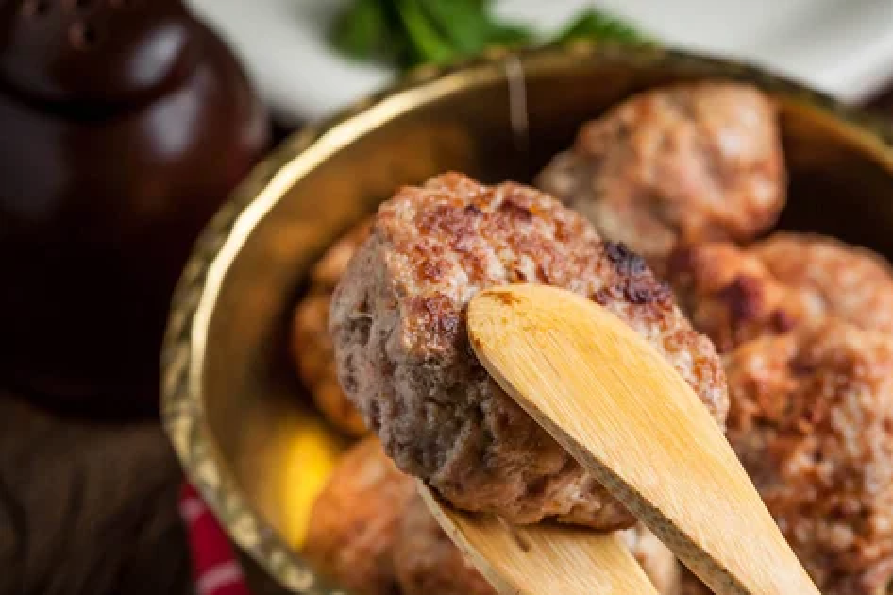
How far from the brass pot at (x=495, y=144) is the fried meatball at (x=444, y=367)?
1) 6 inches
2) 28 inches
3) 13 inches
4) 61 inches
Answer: 1
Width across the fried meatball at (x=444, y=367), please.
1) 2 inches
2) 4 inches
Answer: 1
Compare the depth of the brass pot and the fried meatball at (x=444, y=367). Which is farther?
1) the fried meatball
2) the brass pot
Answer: 2
